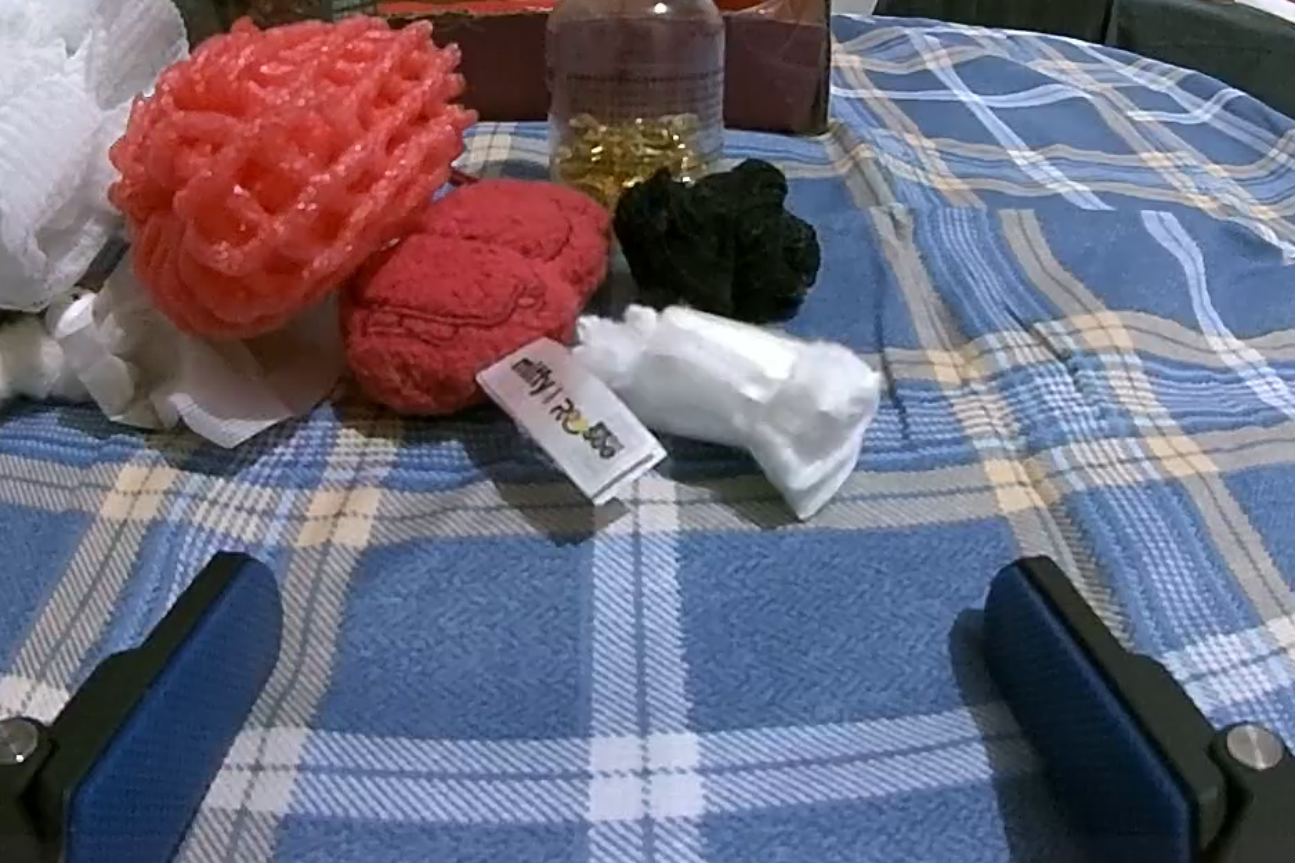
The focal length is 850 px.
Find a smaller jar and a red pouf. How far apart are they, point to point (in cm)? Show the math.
Smaller jar: at (633, 35), depth ~ 18.7 cm
Red pouf: at (503, 266), depth ~ 14.6 cm
Gap in the image plane ~ 6.1 cm
Depth gap = 18.7 - 14.6 = 4.1 cm
Distance = sqrt(gap in the image plane**2 + depth gap**2) = sqrt(6.1**2 + 4.1**2) = 7.3 cm
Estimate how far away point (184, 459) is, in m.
0.133
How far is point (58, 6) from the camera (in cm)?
13.8
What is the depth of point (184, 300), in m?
0.120
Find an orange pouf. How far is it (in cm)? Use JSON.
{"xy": [281, 154], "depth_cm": 11.4}
